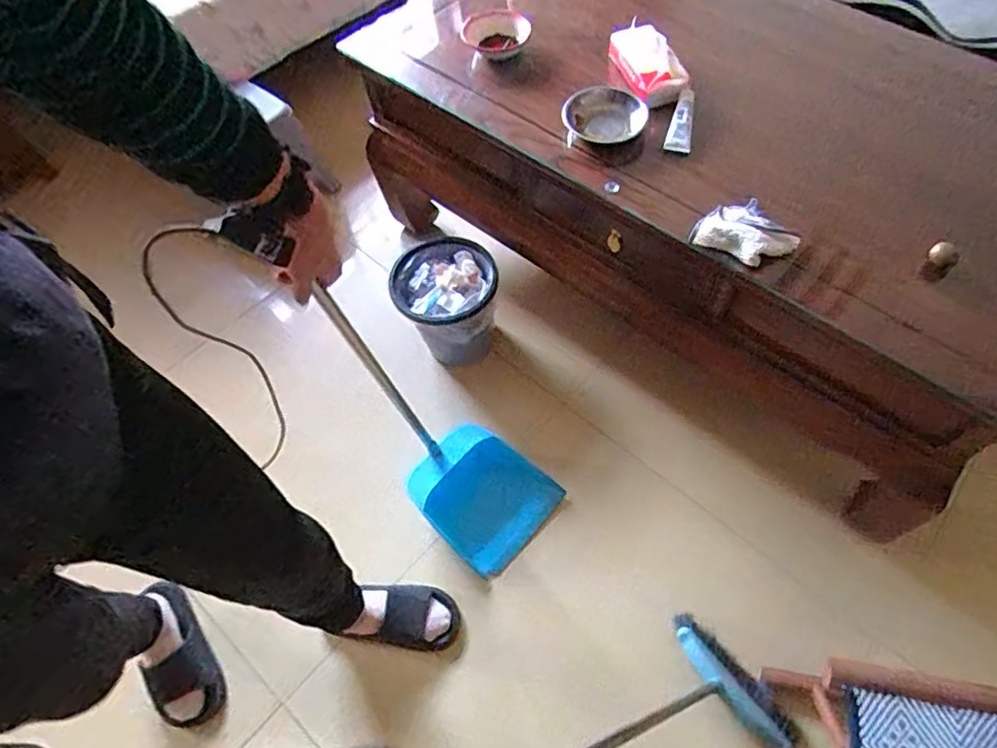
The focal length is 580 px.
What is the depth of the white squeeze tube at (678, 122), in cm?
106.4
